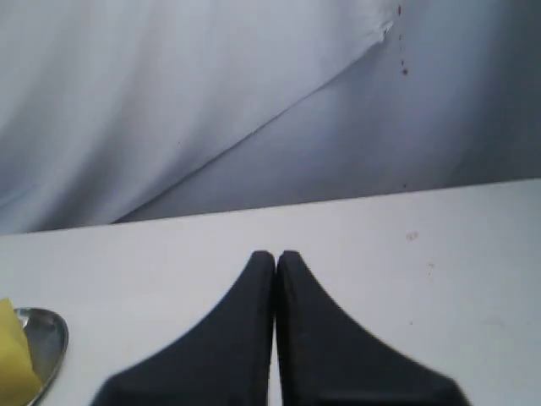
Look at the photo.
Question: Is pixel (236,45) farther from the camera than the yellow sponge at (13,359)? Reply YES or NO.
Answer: YES

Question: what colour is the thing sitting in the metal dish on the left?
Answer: it's yellow.

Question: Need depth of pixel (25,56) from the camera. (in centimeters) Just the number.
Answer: 73.0

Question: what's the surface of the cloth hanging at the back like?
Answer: it has soft folds and creases in it.

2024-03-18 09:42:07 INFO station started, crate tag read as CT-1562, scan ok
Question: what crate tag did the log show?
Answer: ct-1562

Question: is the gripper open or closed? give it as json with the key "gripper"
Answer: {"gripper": "closed"}

